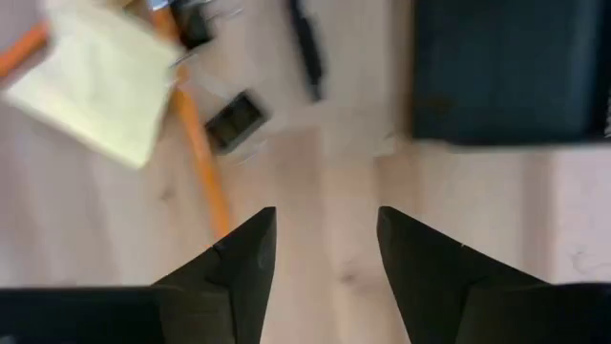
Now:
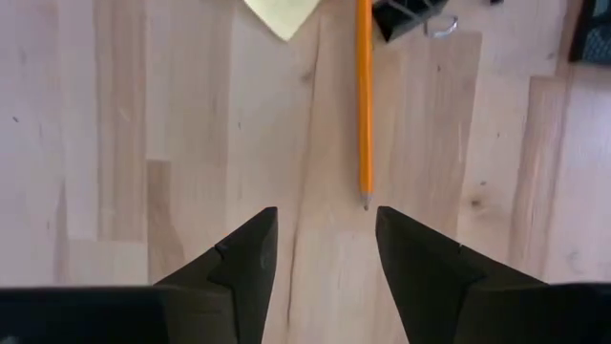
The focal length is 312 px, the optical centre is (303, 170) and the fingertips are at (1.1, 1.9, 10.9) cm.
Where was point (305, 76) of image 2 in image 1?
[163, 195]
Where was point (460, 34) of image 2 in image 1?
[296, 131]
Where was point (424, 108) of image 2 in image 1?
[277, 202]
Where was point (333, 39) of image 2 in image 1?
[183, 159]
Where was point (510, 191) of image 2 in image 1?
[380, 264]
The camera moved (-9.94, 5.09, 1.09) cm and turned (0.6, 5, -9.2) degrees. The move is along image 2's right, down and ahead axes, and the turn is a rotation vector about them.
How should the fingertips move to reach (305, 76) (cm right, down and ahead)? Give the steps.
In image 1: (163, 195)
Lens distortion: small
With the camera's turn undone = (163, 195) rotated by (-0.6, -5, 9.2) degrees = (126, 173)
Parallax in x = 126 - 305 = -179 px
Pixels from centre = 126 - 303 = -177 px
Depth = (focal length · move right - pixels from centre · move ahead) / parallax = (312 · (-9.94) - (-177) · 1.09) / (-179) = (-3101.28 - (-192.93)) / (-179) = -2908.35 / (-179) = 16.2 cm
Right of the camera = (x - centre x) · depth / focal length = (305 - 303) · 16.2 / 312 = 0.1 cm
Down from the camera = (y - centre y) · depth / focal length = (76 - 170) · 16.2 / 312 = -4.9 cm
Offset = (right, down, depth) - fingertips = (0.1, -4.9, 16.2) - (1.1, 1.9, 10.9) = (-1.0, -6.8, 5.3) cm
Is that point where the fingertips would close? no
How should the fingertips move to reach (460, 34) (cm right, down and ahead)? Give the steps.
In image 1: (296, 131)
Lens distortion: small
With the camera's turn undone = (296, 131) rotated by (-0.6, -5, 9.2) degrees = (275, 131)
Parallax in x = 275 - 460 = -185 px
Pixels from centre = 275 - 303 = -28 px
Depth = (focal length · move right - pixels from centre · move ahead) / parallax = (312 · (-9.94) - (-28) · 1.09) / (-185) = (-3101.28 - (-30.52)) / (-185) = -3070.76 / (-185) = 16.6 cm
Right of the camera = (x - centre x) · depth / focal length = (460 - 303) · 16.6 / 312 = 8.4 cm
Down from the camera = (y - centre y) · depth / focal length = (34 - 170) · 16.6 / 312 = -7.2 cm
Offset = (right, down, depth) - fingertips = (8.4, -7.2, 16.6) - (1.1, 1.9, 10.9) = (7.3, -9.1, 5.7) cm
Is that point where the fingertips would close? no
